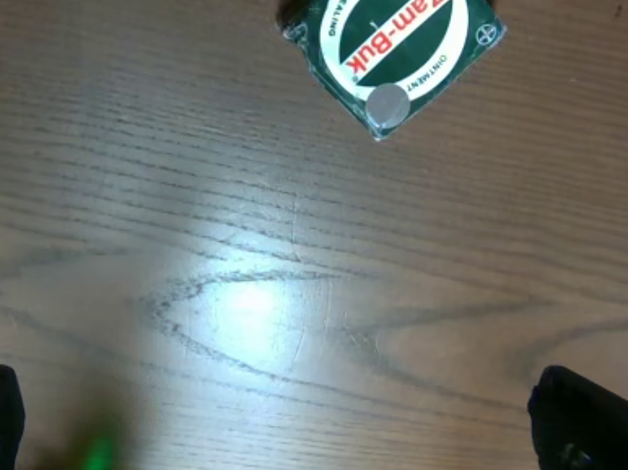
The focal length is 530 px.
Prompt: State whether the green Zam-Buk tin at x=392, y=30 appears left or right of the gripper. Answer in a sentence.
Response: Relative to the gripper, the green Zam-Buk tin at x=392, y=30 is on the right.

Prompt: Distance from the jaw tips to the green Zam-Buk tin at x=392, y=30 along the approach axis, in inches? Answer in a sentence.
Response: The approach depth from the fingertips to the green Zam-Buk tin at x=392, y=30 is about 5 inches.

